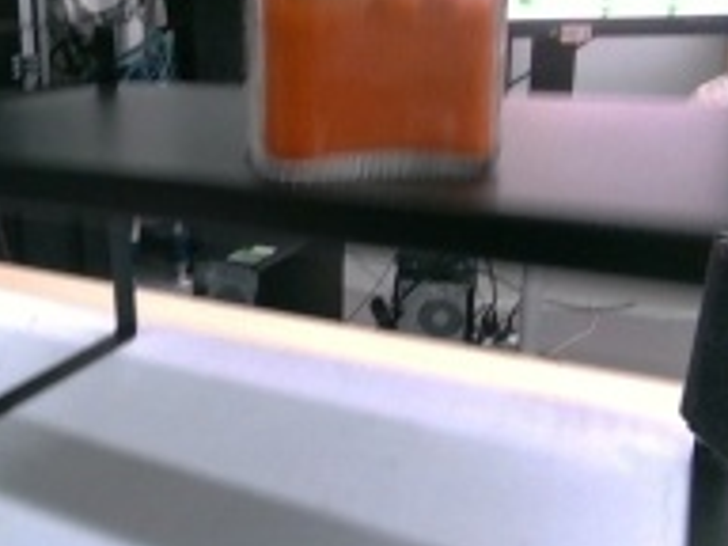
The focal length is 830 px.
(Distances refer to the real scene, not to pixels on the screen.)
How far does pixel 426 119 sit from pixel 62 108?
186 millimetres

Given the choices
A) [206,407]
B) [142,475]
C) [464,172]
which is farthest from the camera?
[206,407]

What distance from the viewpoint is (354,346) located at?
0.49 m

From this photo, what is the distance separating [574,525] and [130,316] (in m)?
0.26

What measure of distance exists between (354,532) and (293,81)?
7.33 inches

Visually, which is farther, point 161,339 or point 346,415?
point 161,339

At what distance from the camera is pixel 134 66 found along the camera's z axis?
91.11 inches

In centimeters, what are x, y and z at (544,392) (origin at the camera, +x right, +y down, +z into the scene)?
(8.4, 5.7, 42.7)

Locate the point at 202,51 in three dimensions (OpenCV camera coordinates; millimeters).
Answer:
(-471, -652, 2347)

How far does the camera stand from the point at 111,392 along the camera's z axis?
15.82 inches

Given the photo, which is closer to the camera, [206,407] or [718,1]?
[206,407]

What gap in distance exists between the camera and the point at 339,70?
182mm

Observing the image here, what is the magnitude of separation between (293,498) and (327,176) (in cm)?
17.7

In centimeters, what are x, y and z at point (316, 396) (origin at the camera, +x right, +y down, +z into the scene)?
(-2.4, 5.9, 40.9)

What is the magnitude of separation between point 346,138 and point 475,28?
0.122 feet

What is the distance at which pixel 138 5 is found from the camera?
241.4cm

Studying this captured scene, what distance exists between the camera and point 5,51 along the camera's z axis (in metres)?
2.30

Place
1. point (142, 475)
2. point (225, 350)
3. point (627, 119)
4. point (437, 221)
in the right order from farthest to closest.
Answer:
point (225, 350) → point (142, 475) → point (627, 119) → point (437, 221)

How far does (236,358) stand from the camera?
17.51 inches

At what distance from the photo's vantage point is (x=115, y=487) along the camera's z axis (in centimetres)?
32.3

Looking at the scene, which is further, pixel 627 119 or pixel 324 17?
pixel 627 119

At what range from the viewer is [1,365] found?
16.63 inches

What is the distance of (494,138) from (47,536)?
0.697ft
